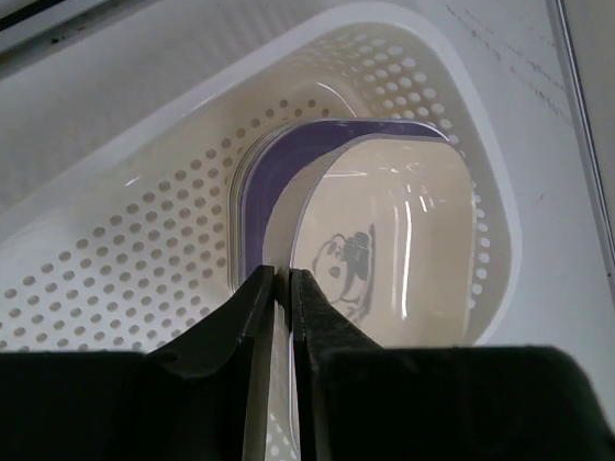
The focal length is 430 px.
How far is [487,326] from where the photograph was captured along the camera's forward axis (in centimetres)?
29.6

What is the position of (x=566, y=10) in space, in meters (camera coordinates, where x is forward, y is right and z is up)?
(0.383, 0.231, 0.197)

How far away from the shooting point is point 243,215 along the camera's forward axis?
0.22 m

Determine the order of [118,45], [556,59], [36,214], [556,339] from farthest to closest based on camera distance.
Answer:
[556,339] > [556,59] > [118,45] > [36,214]

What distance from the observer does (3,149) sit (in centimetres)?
22.9

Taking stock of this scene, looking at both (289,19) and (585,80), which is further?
(585,80)

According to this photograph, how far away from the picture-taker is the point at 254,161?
0.22m

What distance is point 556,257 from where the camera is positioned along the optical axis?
1.471 ft

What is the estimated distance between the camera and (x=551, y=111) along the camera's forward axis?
401mm

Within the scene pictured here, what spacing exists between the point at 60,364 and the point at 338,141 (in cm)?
21.0

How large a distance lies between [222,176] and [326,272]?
96 mm

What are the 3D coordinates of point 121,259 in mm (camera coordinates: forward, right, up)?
(263, -116, -18)

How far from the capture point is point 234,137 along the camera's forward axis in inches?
10.89

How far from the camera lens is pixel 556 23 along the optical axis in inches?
14.97

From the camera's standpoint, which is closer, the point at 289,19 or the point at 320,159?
the point at 320,159

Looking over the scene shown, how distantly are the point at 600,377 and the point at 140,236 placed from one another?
0.57 metres

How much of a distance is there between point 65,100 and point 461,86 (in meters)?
0.22

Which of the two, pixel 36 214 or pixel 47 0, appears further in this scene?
pixel 47 0

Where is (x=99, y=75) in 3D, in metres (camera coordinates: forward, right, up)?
(0.241, -0.119, 0.089)

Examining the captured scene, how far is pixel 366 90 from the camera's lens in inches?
11.51

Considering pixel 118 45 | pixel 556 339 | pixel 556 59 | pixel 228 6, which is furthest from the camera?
pixel 556 339

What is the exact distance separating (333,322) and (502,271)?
9.44 inches

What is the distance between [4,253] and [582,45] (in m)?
0.49
